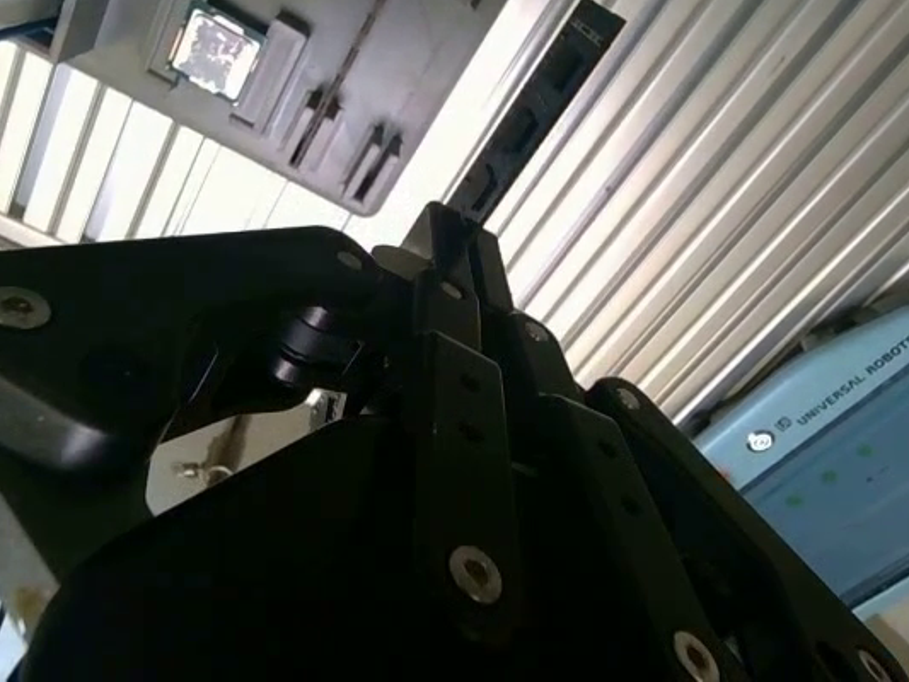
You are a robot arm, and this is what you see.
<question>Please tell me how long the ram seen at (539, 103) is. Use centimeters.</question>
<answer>I make the ram seen at (539, 103) about 5.1 cm.</answer>
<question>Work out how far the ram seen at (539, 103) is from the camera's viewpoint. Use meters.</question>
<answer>The camera is 0.138 m from the ram seen at (539, 103).</answer>
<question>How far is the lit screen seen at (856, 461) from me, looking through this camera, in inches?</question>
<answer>Roughly 16.5 in from the viewpoint.</answer>
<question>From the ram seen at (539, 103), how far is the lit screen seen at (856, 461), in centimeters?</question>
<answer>My estimate is 40.3 cm.</answer>
